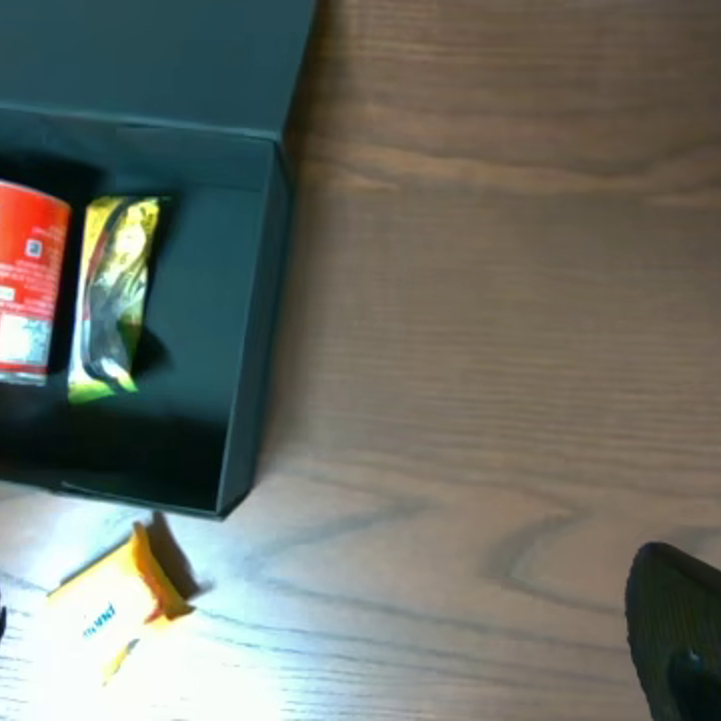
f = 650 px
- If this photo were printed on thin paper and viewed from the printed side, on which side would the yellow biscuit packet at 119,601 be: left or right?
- left
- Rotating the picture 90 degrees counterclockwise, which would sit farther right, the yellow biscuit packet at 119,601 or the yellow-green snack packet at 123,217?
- the yellow biscuit packet
